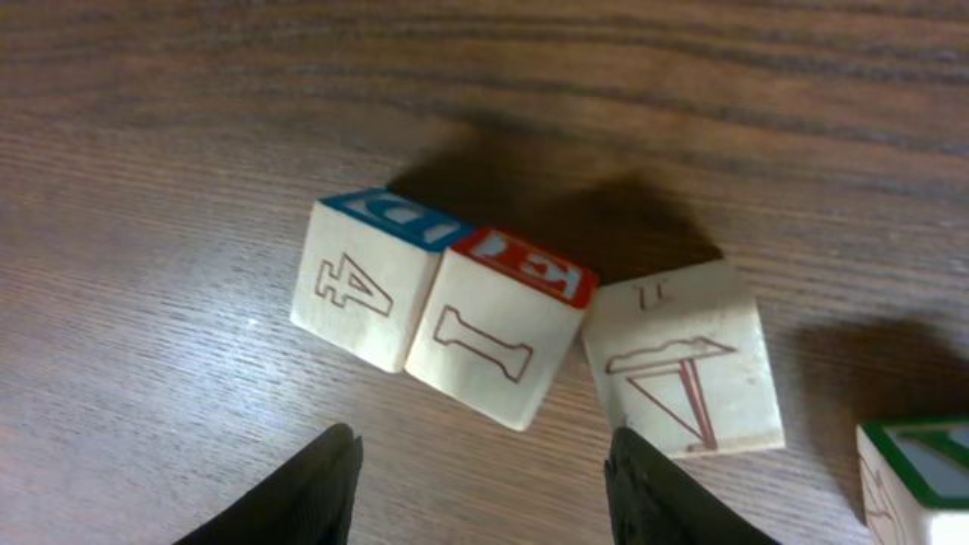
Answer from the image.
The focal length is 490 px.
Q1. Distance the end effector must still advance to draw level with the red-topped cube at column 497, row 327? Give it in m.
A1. Still 0.013 m.

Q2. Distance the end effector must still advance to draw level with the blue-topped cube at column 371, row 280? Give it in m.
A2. Still 0.022 m.

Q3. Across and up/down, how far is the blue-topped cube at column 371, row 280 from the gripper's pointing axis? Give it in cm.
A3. Move 2.3 cm to the left and 2.6 cm up.

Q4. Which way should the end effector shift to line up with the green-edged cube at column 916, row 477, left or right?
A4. Right, that's it.

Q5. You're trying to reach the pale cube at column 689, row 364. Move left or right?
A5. It's right for the pale cube at column 689, row 364.

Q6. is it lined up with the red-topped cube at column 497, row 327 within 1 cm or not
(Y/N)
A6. N

